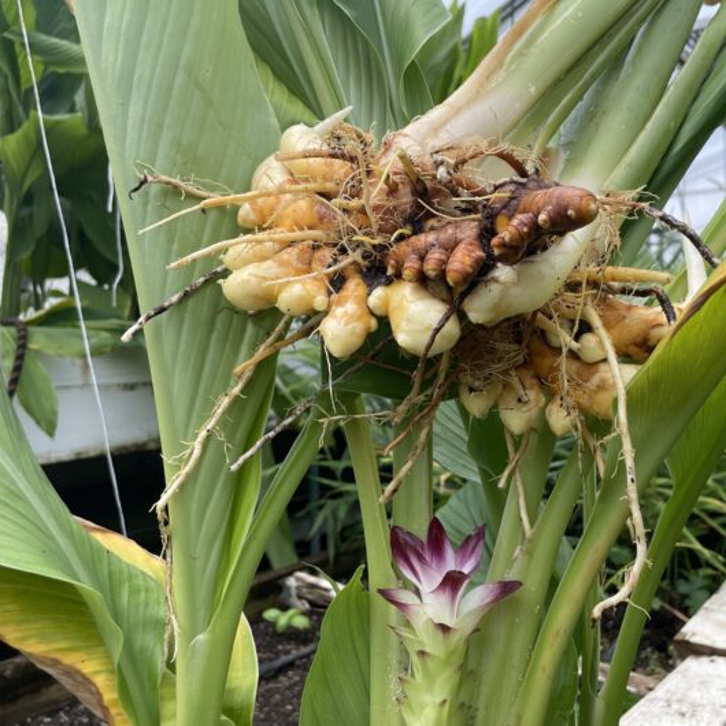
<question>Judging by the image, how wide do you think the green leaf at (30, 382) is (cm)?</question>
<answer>4.0cm</answer>
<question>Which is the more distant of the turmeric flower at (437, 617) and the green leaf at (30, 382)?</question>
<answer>the green leaf</answer>
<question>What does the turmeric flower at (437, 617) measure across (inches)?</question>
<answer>2.7in</answer>
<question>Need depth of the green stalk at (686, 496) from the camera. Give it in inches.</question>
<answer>25.2in</answer>
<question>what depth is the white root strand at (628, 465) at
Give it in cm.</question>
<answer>50.7cm</answer>
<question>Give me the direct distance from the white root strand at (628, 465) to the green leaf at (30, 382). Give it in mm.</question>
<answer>960mm</answer>
